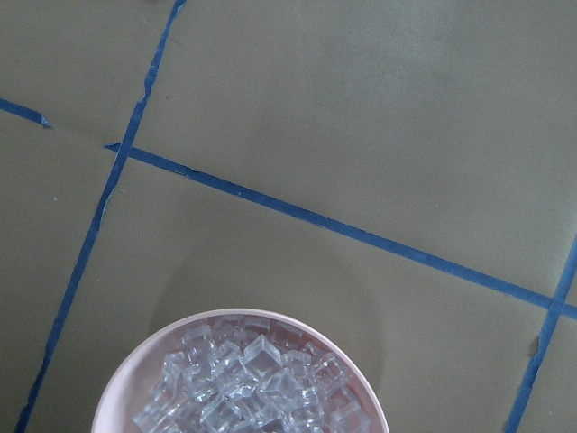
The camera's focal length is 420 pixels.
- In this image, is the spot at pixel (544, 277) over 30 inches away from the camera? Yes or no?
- no
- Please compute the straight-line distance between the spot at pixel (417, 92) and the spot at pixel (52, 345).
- 15.9 inches
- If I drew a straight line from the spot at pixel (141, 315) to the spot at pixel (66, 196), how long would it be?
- 5.1 inches
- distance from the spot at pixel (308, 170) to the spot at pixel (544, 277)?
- 8.7 inches
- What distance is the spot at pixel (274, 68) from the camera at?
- 14.8 inches
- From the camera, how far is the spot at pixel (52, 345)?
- 15.1 inches
